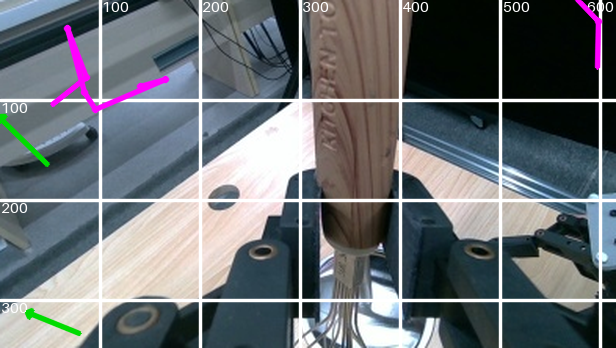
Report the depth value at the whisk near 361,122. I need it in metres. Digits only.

0.079

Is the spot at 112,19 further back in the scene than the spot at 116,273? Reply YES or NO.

YES

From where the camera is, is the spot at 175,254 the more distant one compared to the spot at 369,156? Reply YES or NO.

YES

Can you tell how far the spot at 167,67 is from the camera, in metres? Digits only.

1.378

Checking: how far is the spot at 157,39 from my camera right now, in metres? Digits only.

1.302

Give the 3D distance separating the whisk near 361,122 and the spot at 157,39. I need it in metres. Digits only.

1.441

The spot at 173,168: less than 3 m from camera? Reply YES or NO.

YES

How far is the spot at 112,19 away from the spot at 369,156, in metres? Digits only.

1.056

